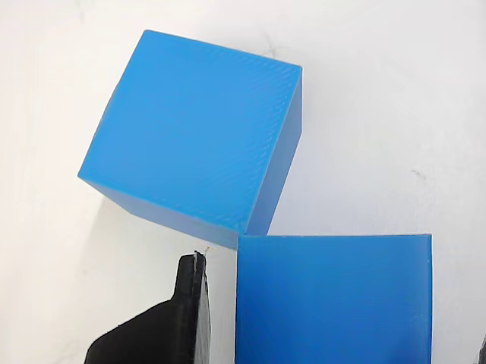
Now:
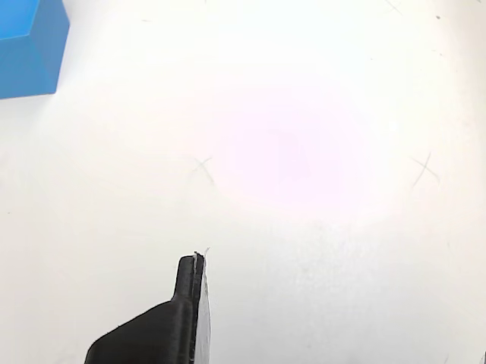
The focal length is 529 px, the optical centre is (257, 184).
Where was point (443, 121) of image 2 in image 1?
out of view
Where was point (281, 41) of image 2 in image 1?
out of view
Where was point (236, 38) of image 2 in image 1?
out of view
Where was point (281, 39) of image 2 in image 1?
out of view
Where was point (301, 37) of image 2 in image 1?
out of view
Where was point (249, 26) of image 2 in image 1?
out of view
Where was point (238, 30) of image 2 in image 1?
out of view
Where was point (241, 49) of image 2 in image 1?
out of view
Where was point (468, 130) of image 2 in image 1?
out of view
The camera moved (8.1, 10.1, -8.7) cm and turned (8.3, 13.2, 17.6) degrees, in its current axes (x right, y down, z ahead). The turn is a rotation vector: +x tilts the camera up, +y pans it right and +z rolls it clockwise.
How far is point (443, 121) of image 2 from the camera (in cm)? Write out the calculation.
In image 1: out of view, so can't triangulate
Depth ≈ 25.1 cm
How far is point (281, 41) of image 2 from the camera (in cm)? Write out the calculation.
In image 1: out of view, so can't triangulate
Depth ≈ 26.6 cm
